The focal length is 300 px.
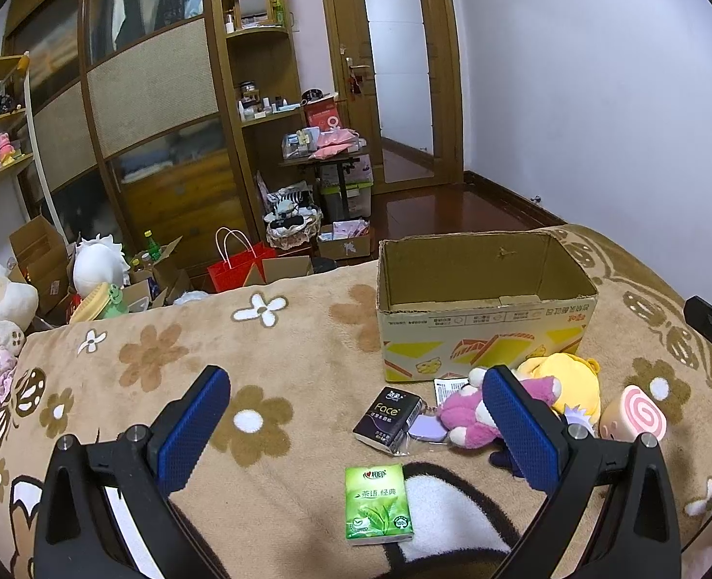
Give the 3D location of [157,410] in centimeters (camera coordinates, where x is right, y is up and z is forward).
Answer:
(-27.4, -16.9, 32.2)

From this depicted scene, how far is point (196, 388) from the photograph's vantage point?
0.276 ft

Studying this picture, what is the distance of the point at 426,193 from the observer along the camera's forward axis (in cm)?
206.3

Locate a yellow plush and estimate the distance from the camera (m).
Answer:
[570,383], 0.242 m

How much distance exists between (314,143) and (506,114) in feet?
4.116

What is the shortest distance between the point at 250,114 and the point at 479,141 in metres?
1.594

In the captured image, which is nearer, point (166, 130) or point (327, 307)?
point (327, 307)

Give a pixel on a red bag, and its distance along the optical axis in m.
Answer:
[237,268], 0.909 m

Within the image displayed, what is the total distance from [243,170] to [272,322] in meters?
1.004

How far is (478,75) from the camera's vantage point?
5.061ft

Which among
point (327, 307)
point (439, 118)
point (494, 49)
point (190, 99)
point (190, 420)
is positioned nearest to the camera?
point (190, 420)

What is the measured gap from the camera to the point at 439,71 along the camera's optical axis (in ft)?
5.306

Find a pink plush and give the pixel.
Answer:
(472, 417)

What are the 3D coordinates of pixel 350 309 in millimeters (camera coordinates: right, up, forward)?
(-8, -29, 451)

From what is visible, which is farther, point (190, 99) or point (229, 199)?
point (229, 199)

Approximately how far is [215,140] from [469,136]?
177.5 cm

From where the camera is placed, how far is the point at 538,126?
4.160 ft

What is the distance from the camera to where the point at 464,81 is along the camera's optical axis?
1.691 m

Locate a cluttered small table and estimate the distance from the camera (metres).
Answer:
[327,152], 1.103 metres

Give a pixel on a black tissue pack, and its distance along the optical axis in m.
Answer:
[390, 419], 0.272 m

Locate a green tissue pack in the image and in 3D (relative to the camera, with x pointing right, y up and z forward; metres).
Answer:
(378, 504), at (0.018, -0.176, 0.198)

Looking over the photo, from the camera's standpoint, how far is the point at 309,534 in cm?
20.4

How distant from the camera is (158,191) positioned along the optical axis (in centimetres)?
119.9
